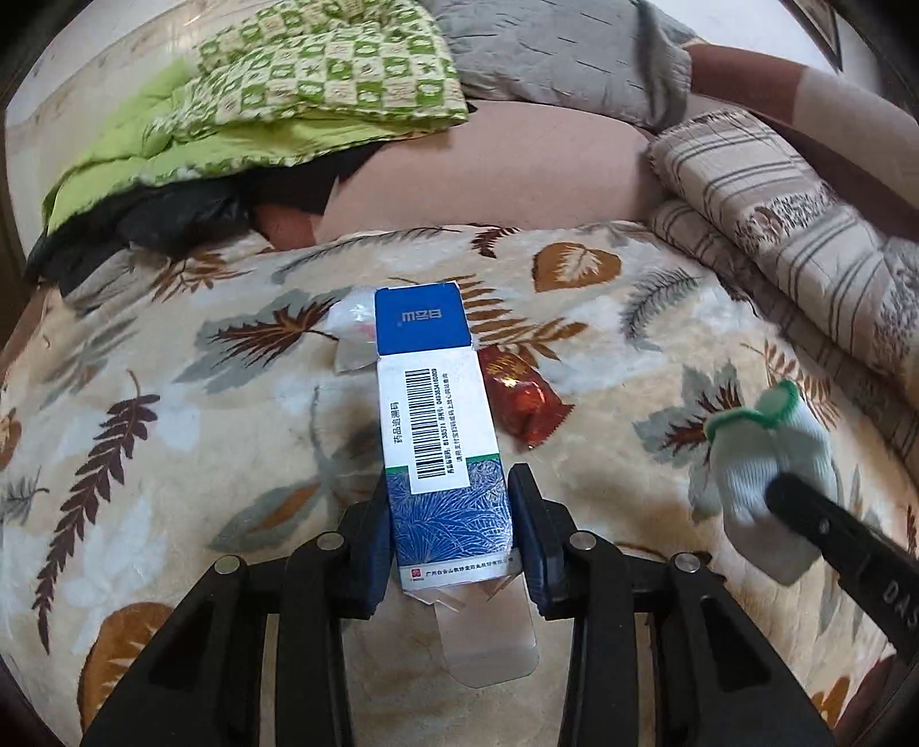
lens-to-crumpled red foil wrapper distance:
8 inches
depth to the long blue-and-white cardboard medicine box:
4 inches
